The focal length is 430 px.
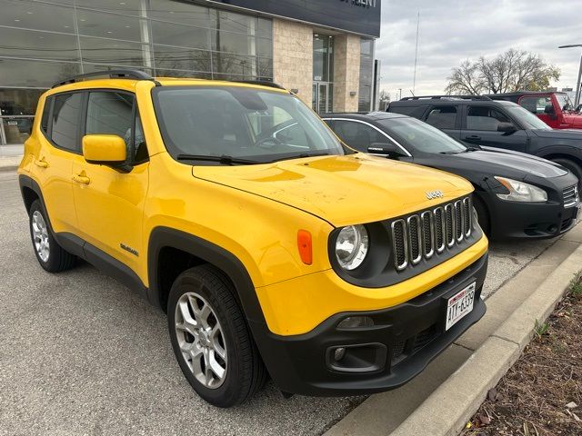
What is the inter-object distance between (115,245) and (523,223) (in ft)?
13.5

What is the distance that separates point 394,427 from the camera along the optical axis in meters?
2.26

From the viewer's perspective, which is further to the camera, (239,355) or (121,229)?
(121,229)

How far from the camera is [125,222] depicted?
9.25 feet

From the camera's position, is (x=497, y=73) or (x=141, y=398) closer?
(x=141, y=398)

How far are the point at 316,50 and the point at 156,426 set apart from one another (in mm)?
25476

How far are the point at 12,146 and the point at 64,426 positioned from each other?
1615cm

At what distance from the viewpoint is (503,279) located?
421 centimetres

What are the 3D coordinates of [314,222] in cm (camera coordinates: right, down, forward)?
(10, 2, 183)

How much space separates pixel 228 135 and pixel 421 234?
1.43 metres

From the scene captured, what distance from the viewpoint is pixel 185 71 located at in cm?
1939

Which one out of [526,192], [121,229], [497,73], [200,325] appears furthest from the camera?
[497,73]

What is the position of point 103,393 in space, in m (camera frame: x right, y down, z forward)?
(-1.11, 1.04, 2.56)

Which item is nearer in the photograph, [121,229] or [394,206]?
[394,206]

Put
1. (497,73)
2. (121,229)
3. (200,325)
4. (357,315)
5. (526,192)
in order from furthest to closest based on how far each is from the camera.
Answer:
(497,73)
(526,192)
(121,229)
(200,325)
(357,315)

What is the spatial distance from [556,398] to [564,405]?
6 centimetres

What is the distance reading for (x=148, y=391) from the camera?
259cm

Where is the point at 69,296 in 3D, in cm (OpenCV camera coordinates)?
(-199, 71, 389)

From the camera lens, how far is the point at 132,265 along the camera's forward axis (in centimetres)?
287

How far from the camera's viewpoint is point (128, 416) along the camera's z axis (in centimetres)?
237

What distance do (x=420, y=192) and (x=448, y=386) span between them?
1087 millimetres

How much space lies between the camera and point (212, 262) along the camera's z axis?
7.03ft

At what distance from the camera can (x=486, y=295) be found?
12.5ft
